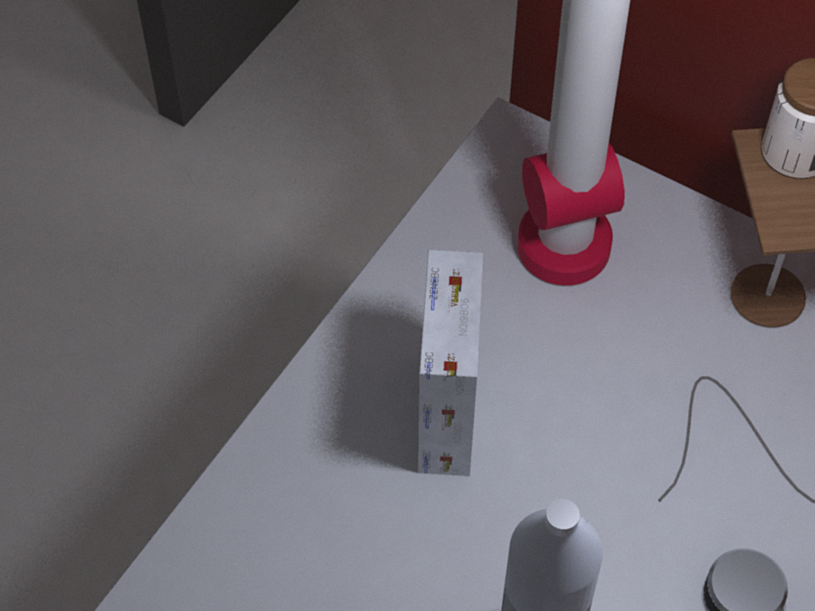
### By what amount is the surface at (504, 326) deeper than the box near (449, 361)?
28 cm

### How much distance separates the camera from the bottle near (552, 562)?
147 cm

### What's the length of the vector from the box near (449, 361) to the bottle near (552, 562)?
26 cm

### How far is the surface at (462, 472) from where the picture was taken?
181 cm

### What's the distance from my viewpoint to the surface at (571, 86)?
170 cm

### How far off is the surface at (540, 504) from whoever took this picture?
180 cm

